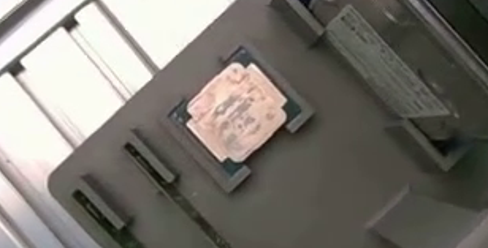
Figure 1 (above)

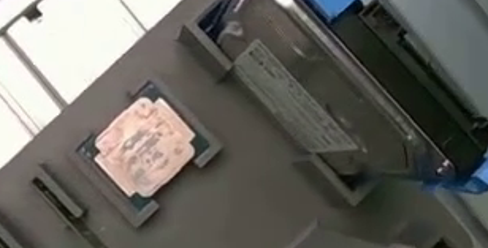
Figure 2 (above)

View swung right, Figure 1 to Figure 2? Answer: yes
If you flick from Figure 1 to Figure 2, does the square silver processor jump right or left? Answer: left
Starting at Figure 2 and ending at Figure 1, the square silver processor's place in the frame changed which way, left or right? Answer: right
